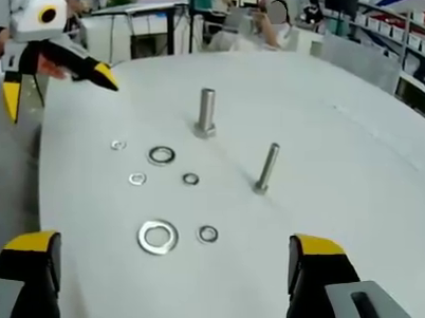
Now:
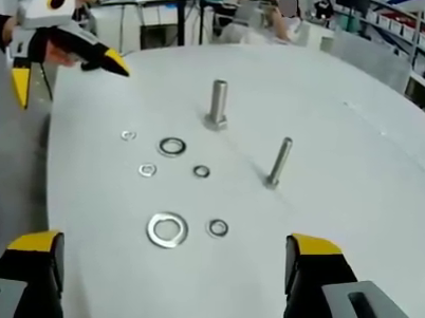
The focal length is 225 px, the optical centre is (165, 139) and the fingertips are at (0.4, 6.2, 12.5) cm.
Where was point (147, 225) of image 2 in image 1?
[138, 232]
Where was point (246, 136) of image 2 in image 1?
[235, 144]
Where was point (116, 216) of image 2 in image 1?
[108, 224]
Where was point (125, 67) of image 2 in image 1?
[113, 81]
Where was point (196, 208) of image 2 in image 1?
[186, 215]
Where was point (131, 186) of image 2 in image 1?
[122, 195]
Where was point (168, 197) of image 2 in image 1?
[158, 204]
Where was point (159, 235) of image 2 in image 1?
[150, 242]
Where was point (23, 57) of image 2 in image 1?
[14, 71]
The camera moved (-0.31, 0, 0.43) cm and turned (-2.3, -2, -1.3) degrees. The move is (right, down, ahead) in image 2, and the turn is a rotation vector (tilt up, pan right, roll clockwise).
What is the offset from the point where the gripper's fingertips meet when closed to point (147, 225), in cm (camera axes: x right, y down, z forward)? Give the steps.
Match in image 1: (138, 232)
Lens distortion: small
Without the rotation = (138, 232) rotated by (2.3, 2, 1.3) degrees = (144, 221)
Parallax in y = 221 − 225 = -4 px, too small to triangulate
Depth ≈ 18.7 cm
Right of the camera ≈ -1.6 cm
Down from the camera ≈ 7.6 cm
Offset = (right, down, depth) − fingertips = (-1.6, 7.6, 18.7) − (0.4, 6.2, 12.5) = (-2.0, 1.4, 6.2) cm
Between the fingers? no
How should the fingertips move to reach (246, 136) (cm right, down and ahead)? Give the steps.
Match in image 1: (235, 144)
Lens distortion: small
Without the rotation = (235, 144) rotated by (2.3, 2, 1.3) degrees = (244, 137)
Parallax in x = 244 − 246 = -2 px, too small to triangulate
Depth ≈ 28.9 cm
Right of the camera ≈ 10.9 cm
Down from the camera ≈ -0.3 cm
Offset = (right, down, depth) − fingertips = (10.9, -0.3, 28.9) − (0.4, 6.2, 12.5) = (10.5, -6.5, 16.4) cm
Between the fingers? no
